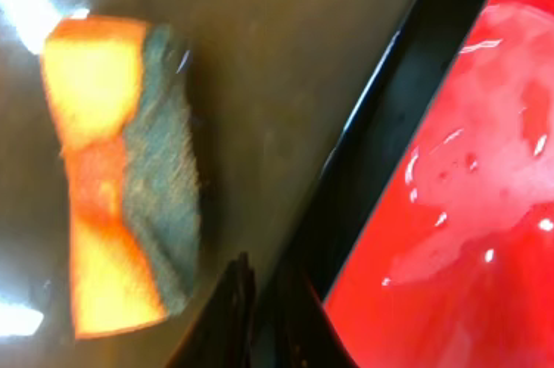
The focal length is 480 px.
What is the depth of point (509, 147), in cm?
20.0
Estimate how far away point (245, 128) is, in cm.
17.9
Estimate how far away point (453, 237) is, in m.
0.202
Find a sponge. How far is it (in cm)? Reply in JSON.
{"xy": [124, 190], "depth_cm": 13.3}
